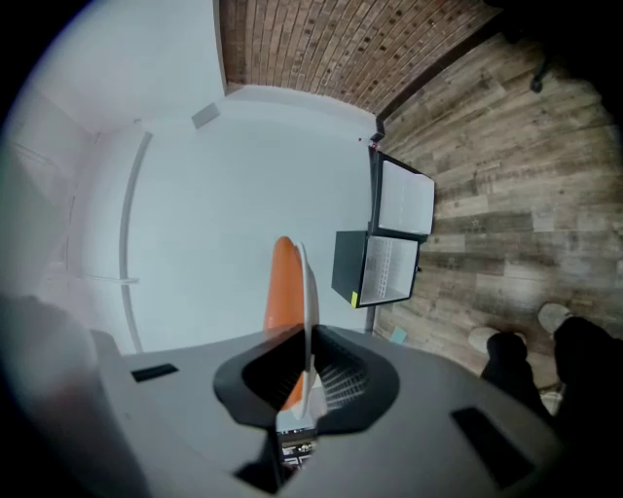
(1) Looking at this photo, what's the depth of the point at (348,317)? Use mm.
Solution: Around 1169 millimetres.
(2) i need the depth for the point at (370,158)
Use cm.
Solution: Around 120.6 centimetres.
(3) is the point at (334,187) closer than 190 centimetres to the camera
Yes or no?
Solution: Yes.
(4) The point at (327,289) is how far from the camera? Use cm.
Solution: Around 111.0 centimetres.
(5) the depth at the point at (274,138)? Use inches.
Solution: Around 38.1 inches.
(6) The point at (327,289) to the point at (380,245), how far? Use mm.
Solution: Around 508 millimetres.
